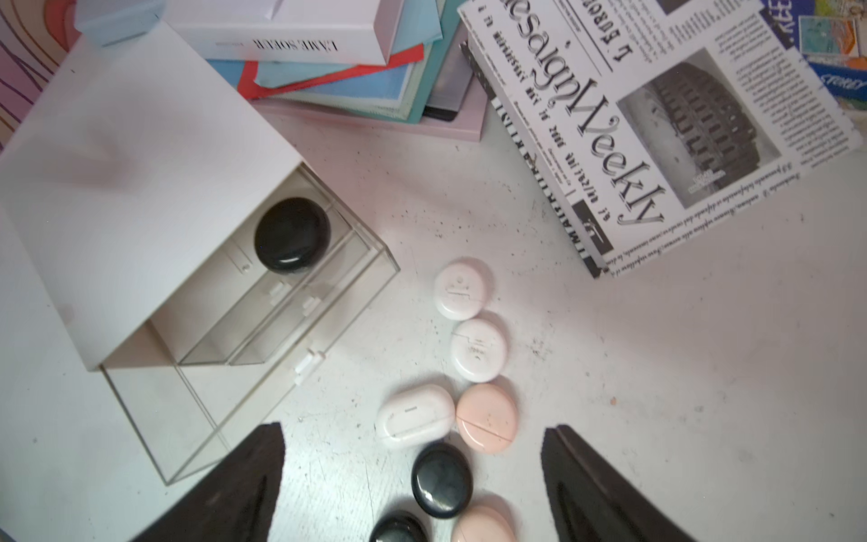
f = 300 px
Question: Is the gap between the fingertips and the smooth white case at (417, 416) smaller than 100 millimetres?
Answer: No.

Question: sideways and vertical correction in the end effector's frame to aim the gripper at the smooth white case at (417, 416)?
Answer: Left by 3 millimetres, then down by 122 millimetres.

